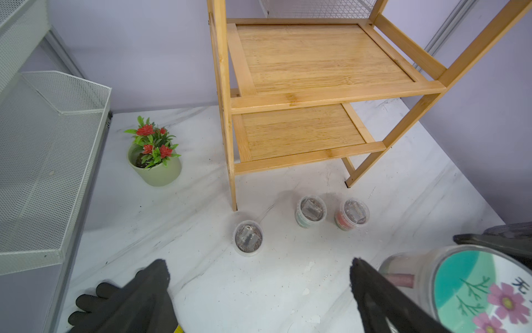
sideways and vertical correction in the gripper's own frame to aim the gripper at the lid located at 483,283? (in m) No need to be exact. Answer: right: 0.15, then down: 0.04
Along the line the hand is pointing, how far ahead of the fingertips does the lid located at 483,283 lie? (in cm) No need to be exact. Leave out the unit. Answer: 2
